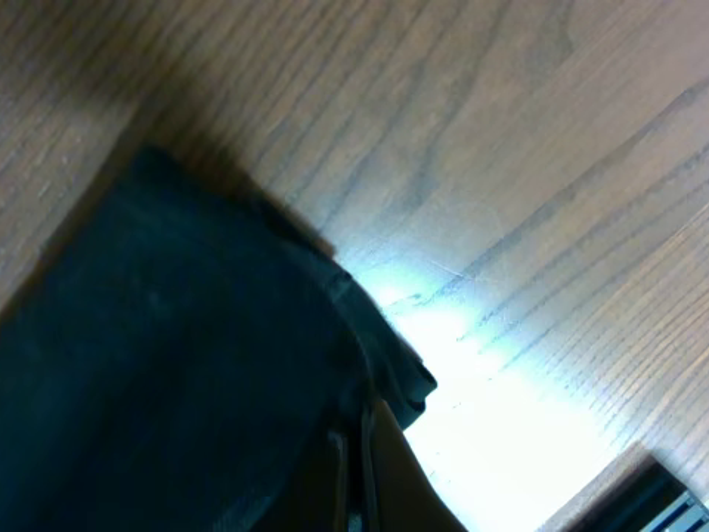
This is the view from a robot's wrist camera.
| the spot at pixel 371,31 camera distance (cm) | 15.5 |
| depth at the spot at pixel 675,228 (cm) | 21.0 |
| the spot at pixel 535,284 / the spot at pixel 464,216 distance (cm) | 4.7 |
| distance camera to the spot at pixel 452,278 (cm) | 19.3 |
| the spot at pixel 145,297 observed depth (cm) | 16.4 |
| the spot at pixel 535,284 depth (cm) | 20.3 |
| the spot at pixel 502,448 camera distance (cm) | 23.1 |
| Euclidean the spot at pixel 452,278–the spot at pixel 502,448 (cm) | 9.7 |
